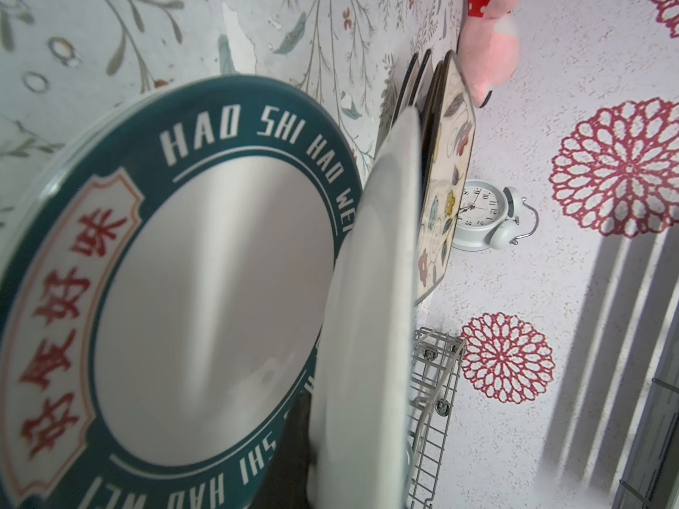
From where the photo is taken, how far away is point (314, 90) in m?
0.176

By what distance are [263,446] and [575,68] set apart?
2.325ft

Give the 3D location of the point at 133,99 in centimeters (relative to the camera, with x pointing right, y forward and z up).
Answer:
(-7.2, 9.5, 5.0)

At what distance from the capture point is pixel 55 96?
0.255 ft

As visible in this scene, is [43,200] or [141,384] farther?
[141,384]

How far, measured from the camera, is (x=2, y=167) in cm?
7.2

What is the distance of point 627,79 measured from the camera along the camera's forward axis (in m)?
0.483

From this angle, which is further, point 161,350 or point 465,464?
point 465,464

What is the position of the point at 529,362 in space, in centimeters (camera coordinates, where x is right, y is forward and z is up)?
(36.8, 57.6, -19.6)

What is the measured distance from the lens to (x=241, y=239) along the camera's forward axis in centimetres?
12.8

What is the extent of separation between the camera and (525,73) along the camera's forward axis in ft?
1.797

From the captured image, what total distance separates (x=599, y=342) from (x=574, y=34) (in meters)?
0.511

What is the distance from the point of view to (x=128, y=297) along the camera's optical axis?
8.6cm

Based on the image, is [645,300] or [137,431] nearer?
[137,431]

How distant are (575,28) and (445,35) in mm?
317

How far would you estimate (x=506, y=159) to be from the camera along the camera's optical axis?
0.572 metres

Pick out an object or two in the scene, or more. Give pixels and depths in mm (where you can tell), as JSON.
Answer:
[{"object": "like plate", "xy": [170, 309], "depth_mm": 104}, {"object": "held plate", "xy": [368, 309]}]

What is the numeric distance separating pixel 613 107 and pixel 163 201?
2.270 ft
